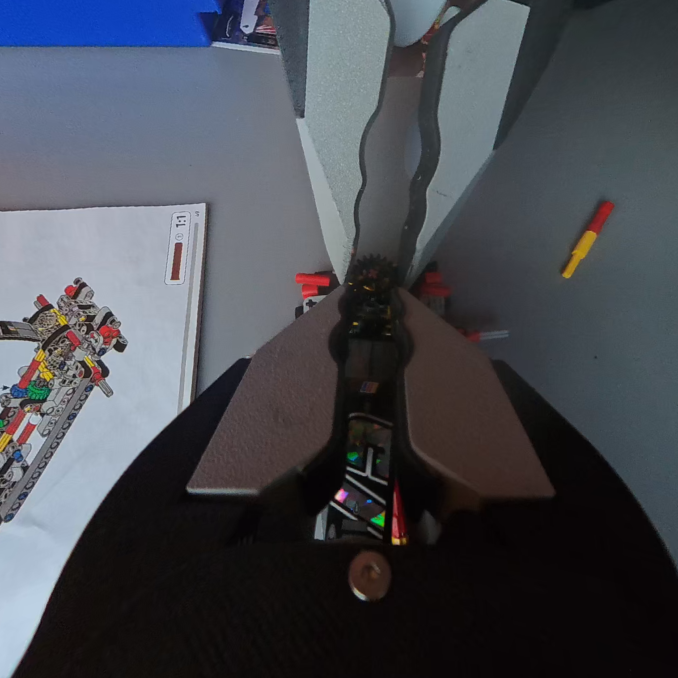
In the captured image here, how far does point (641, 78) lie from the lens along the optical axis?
21.9 centimetres

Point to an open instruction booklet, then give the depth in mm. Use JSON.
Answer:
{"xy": [61, 290], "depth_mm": 222}

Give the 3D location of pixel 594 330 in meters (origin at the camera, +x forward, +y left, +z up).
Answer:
(0.190, -0.145, 0.005)

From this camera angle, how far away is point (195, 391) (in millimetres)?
205

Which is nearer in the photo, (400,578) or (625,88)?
(400,578)

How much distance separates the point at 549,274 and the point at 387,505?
15.9 cm

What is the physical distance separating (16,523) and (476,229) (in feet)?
0.937

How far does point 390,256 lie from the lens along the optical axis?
8.27 inches

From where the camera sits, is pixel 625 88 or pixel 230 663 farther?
pixel 625 88

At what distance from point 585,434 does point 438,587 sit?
17.6 centimetres

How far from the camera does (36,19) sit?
0.245m

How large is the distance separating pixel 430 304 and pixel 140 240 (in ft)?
0.574

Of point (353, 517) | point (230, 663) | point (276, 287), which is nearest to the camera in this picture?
point (230, 663)

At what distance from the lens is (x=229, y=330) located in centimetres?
21.1

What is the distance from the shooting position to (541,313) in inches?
7.67

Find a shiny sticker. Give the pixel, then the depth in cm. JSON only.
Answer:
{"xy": [365, 457], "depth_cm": 13.9}

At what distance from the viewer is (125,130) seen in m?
0.245

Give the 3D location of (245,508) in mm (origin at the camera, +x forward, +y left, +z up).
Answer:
(65, 16, -29)

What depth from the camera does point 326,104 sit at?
115 millimetres
